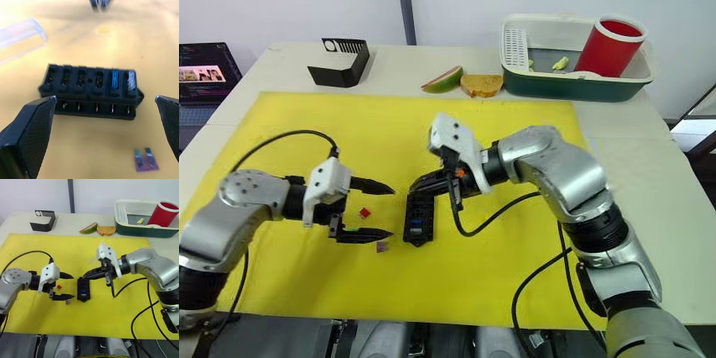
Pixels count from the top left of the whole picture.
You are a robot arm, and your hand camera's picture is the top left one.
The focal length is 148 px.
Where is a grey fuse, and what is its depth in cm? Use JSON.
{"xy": [131, 79], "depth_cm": 13.4}
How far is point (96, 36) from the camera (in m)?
0.218
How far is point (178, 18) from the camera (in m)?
0.244
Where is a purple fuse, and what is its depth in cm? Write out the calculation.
Location: (143, 160)
Endpoints: (134, 160), (155, 158)
Size in pixels = √((155 − 134)² + (160 − 158)²) = 21 px
Physical size ≈ 1.7 cm
Depth = focal length × physical size / size in pixels = 148 × 1.7 / 21 = 12.0 cm
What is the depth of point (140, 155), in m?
0.124
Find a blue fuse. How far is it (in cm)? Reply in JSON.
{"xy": [116, 79], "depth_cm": 13.4}
